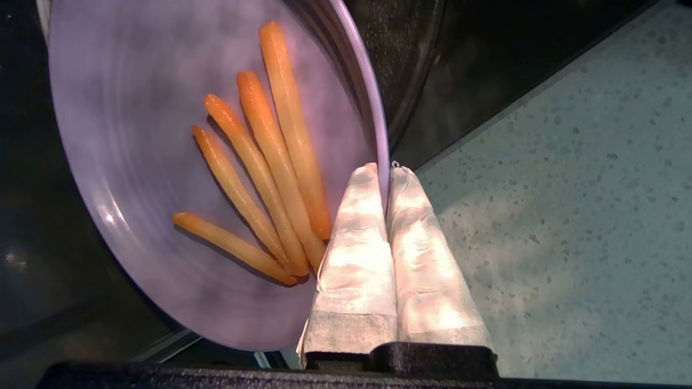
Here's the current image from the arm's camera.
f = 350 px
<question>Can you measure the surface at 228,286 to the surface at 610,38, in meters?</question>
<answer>Estimated: 0.212 m.</answer>
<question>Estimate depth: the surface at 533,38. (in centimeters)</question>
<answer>15.3 cm from the camera.</answer>
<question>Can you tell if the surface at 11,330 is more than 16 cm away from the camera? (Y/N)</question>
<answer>Y.</answer>
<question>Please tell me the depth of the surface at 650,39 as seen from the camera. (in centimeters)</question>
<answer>Roughly 13.4 cm.</answer>
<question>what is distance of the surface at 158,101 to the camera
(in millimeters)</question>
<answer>It's roughly 185 mm from the lens.</answer>
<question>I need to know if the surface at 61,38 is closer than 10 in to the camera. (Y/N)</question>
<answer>Y.</answer>
